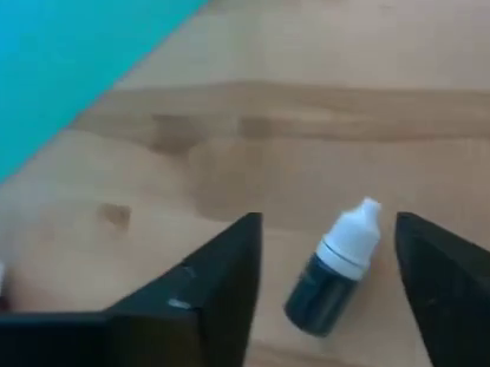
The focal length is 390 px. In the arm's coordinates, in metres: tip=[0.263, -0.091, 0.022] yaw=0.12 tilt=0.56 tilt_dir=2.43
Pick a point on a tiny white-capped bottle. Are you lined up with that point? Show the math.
Tiny white-capped bottle: pixel (338, 266)
Spot straight below the gripper: (353, 228)
Gap right in the picture ≈ -0.005 m
Gap up in the picture ≈ -0.013 m
Picture right, in the arm's axes = (cos(yaw), sin(yaw)) = (cos(0.12), sin(0.12)) = (0.993, 0.120)
Picture up, in the arm's axes = (-sin(yaw), cos(yaw)) = (-0.120, 0.993)
Move = gap right * picture right + gap up * picture up = -0.005 * (0.993, 0.120) + (-0.013) * (-0.120, 0.993) = (-0.003, -0.014) m
Target = tip + move = (0.263, -0.091) + (-0.003, -0.014) = (0.260, -0.105) m
Distance to move = sqrt((-0.003)^2 + (-0.014)^2) = 0.014 m
Lined up (within 0.02 m)? 0.014 < 0.02, so yes
